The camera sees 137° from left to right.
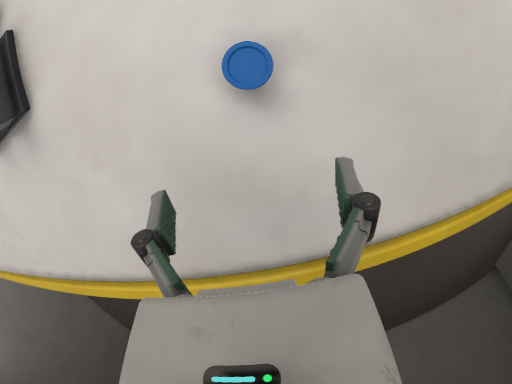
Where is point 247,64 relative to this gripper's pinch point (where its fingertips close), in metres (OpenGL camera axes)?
(-0.004, 0.116, -0.016)

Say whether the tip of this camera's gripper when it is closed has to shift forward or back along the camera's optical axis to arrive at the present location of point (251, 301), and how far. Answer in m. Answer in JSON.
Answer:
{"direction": "back", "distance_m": 0.102}

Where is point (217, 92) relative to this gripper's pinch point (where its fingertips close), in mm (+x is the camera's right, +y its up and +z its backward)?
(-43, 119, -82)

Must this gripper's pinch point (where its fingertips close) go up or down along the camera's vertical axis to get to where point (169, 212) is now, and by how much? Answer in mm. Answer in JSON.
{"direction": "down", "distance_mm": 18}

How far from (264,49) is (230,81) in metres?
0.04

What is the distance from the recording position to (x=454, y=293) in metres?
3.03

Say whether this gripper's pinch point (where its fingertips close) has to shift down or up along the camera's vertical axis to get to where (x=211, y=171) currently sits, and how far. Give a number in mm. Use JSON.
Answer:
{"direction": "up", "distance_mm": 26}

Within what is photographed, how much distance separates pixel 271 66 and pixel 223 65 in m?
0.04

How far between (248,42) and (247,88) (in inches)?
1.78

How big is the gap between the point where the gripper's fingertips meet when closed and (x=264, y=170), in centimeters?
14.7

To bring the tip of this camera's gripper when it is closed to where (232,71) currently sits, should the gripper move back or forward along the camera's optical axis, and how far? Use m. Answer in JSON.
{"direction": "forward", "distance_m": 0.019}

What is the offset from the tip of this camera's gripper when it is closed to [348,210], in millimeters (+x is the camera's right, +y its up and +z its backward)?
(57, -14, 44)

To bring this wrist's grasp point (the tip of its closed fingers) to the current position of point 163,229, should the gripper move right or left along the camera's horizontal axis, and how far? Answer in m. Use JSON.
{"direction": "left", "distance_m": 0.052}

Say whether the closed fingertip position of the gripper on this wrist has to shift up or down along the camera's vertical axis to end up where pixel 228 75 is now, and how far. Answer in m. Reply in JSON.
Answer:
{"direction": "up", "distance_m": 0.106}

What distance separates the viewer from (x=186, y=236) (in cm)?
36.6

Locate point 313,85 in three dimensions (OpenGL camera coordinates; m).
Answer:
(0.072, 0.133, -0.238)

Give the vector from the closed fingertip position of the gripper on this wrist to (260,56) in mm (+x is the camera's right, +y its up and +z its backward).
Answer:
(8, 122, -13)

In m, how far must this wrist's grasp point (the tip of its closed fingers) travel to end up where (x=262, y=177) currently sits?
0.15

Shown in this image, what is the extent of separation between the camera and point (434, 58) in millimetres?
201

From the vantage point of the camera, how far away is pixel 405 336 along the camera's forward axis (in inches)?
120.94
